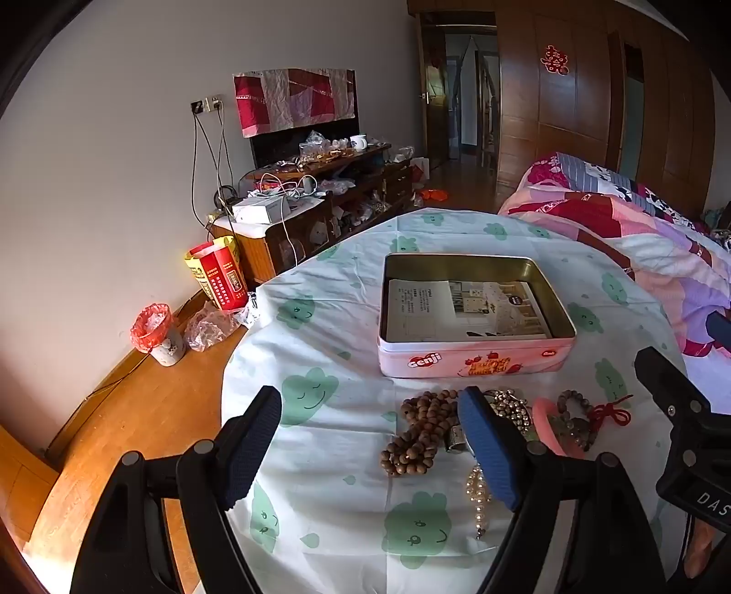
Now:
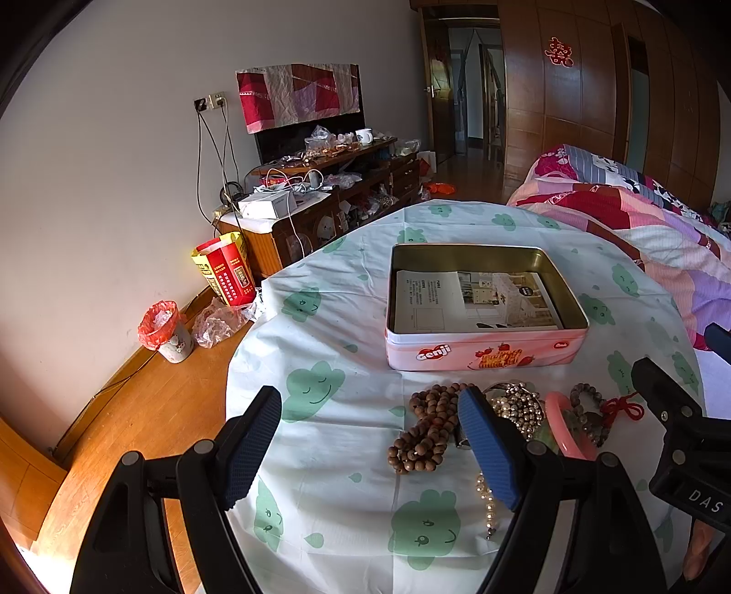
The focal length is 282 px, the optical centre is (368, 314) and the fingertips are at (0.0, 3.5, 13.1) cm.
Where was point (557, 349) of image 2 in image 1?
[545, 357]
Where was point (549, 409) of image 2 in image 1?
[536, 415]
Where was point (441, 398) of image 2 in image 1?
[432, 404]
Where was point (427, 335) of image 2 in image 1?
[419, 343]
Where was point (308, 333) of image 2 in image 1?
[302, 340]
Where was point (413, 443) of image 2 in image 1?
[405, 447]
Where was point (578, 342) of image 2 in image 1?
[566, 350]
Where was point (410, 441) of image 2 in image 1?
[402, 445]
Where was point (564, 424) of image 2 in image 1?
[550, 430]
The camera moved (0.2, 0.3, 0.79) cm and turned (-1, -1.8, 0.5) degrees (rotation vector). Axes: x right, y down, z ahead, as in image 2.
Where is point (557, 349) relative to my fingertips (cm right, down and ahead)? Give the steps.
Match in image 1: (545, 357)
Lens distortion: too large to triangulate
Depth ≈ 21.4 cm
Right of the camera ≈ 17.3 cm
Down from the camera ≈ 3.2 cm
From the fingertips = (right, down, depth) - fingertips = (17.3, 3.2, 21.4) - (0.0, 3.5, 13.1) = (17.3, -0.3, 8.3) cm
Between the fingers? no
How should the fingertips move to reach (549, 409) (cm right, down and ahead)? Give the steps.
Match in image 1: (536, 415)
Lens distortion: too large to triangulate
Depth ≈ 15.8 cm
Right of the camera ≈ 12.5 cm
Down from the camera ≈ 6.6 cm
From the fingertips = (right, down, depth) - fingertips = (12.5, 6.6, 15.8) - (0.0, 3.5, 13.1) = (12.5, 3.1, 2.7) cm
Between the fingers? no
